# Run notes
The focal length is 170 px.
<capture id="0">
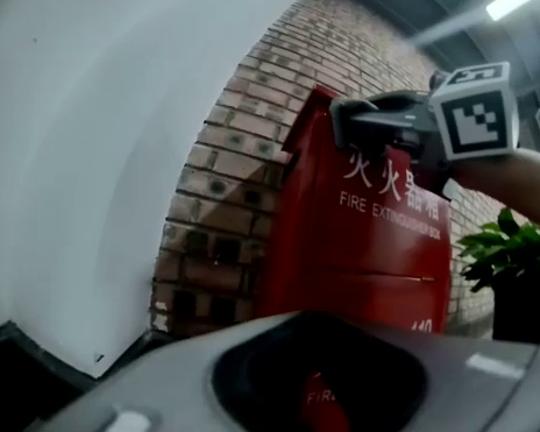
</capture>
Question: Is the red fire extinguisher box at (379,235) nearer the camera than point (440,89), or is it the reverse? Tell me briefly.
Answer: I'd say point (440,89).

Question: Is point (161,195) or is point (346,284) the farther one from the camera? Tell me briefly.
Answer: Point (161,195) is deeper.

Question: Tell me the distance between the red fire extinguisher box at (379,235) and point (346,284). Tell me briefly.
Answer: Close to 8 cm.

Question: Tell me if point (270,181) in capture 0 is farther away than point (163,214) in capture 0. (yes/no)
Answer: Yes.

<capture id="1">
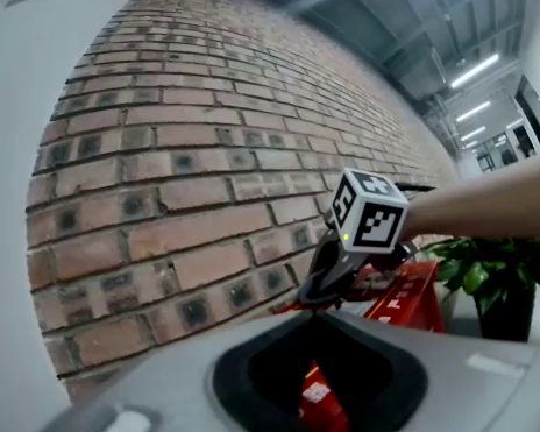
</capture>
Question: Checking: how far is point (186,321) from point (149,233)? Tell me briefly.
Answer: ~14 cm

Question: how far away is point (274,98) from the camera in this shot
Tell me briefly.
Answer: 47 cm from the camera.

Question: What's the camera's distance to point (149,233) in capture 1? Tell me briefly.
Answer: 24 cm, roughly.

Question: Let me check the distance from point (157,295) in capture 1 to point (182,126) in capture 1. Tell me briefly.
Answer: Estimated: 30 cm.

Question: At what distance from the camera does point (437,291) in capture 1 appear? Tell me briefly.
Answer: The depth is 58 cm.

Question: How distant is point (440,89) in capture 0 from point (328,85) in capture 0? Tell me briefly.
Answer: Around 54 cm, point to point.

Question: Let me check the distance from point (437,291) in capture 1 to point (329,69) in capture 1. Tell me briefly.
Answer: I'd say 133 cm.

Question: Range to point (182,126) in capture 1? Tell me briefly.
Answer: Roughly 32 cm.

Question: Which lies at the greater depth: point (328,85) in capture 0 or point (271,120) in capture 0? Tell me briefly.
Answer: Point (328,85) in capture 0 is farther.

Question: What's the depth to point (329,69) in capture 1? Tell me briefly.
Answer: 79 cm, roughly.

